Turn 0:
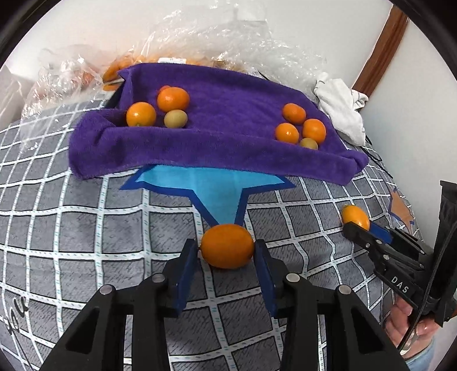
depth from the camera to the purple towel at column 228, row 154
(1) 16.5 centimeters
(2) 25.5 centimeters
(1)
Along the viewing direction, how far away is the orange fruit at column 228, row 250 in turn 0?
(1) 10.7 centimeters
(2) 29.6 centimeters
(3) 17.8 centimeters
(1)
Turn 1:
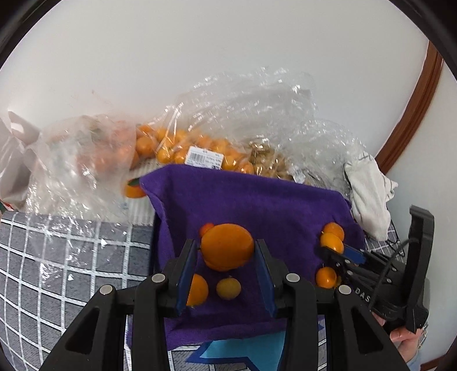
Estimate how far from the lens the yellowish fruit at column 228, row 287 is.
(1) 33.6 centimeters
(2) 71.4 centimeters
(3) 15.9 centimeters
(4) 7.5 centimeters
(3)
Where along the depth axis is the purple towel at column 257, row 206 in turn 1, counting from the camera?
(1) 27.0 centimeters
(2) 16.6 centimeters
(1)
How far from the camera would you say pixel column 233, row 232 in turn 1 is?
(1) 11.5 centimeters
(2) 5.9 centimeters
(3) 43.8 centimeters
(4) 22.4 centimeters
(1)
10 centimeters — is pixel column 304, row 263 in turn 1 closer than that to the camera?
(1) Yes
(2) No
(2)
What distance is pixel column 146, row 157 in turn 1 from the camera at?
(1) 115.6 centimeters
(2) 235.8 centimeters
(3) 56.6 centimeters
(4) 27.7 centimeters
(4)
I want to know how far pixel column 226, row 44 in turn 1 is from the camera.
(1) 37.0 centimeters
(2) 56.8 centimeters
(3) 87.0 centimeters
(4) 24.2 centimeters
(4)
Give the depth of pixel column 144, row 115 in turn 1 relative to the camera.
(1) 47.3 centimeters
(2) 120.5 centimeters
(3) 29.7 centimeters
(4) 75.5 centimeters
(3)
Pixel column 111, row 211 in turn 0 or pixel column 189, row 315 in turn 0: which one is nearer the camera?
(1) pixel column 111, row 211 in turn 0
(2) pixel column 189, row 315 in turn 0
(2)
